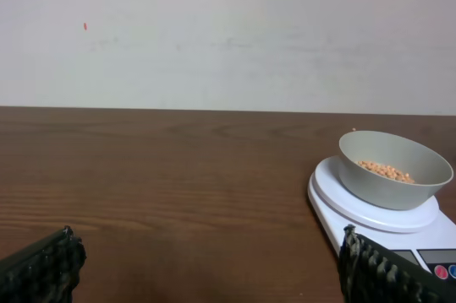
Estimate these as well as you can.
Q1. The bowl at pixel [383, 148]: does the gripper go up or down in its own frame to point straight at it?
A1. Down

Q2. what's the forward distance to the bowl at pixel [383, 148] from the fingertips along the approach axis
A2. 26.0 cm

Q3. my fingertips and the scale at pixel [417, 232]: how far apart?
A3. 30.6 cm

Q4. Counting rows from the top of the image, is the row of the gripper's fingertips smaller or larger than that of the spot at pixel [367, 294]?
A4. Smaller

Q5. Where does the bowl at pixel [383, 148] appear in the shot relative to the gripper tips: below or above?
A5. Above

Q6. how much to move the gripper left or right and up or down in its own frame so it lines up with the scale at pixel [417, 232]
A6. Right: 22.3 cm / down: 13.8 cm

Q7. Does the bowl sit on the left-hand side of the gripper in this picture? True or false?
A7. False

